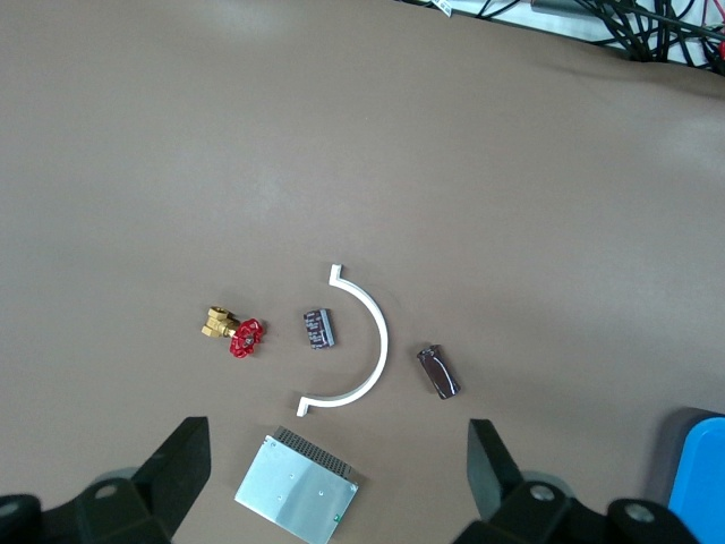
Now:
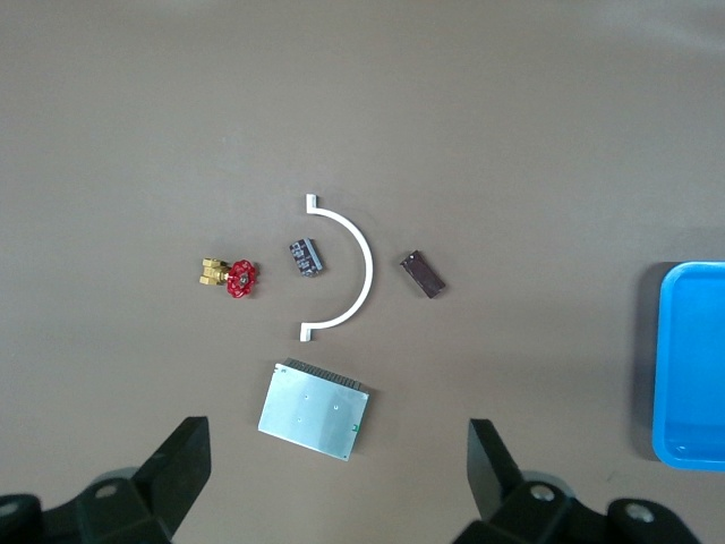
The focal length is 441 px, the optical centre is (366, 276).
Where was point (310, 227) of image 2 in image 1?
[330, 297]
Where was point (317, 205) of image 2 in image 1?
[341, 276]
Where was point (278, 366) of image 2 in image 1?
[267, 438]
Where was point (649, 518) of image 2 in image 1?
on the gripper
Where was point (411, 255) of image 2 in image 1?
[430, 349]
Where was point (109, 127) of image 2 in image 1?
[136, 147]
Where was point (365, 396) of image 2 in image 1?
[354, 487]
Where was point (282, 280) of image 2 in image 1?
[289, 345]
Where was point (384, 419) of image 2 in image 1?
[368, 510]
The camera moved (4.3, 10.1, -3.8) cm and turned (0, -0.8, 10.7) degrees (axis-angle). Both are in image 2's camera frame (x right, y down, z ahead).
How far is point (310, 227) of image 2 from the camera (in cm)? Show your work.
Same point in image 1: (330, 297)
Lens distortion: small
With the camera's turn undone = (330, 297) rotated by (0, 0.8, -10.7) degrees = (341, 303)
Shift in y = 303 − 227 = 76 px
Pixels from centre = 303 − 276 = 27 px
Depth = (focal length × move down − pixels from centre × move ahead) / shift = (441 × 10.1 − 27 × (-3.8)) / 76 = (4454.1 − (-102.6)) / 76 = 4556.7 / 76 = 60.0 cm
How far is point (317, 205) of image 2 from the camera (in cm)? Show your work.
Same point in image 1: (341, 276)
Lens distortion: small
With the camera's turn undone = (341, 276) rotated by (0, 0.8, -10.7) degrees = (348, 280)
Shift in y = 280 − 205 = 75 px
Pixels from centre = 280 − 276 = 4 px
Depth = (focal length × move down − pixels from centre × move ahead) / shift = (441 × 10.1 − 4 × (-3.8)) / 75 = (4454.1 − (-15.2)) / 75 = 4469.3 / 75 = 59.6 cm
